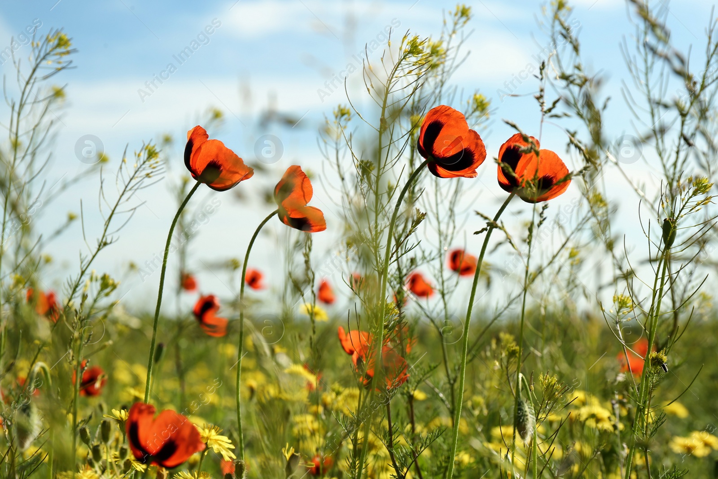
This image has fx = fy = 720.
From the viewpoint of this photo, the drooping poppy flower located at column 161, row 436 is 0.443 metres away.
Edge to edge, the wild plant stem located at column 522, row 339 spans 0.002 metres.
Width-wise, the green seed pod located at column 525, row 419 comes in at 0.013 metres.
The breadth of the curved stem located at column 240, row 332 is about 0.002 metres.
The green seed pod located at column 525, row 419 sits 0.471 metres from the camera.
At full length, the green seed pod located at column 525, row 419 measures close to 0.028 metres.
In this image, the depth of the curved stem located at column 240, row 332 is roughly 0.470 metres.
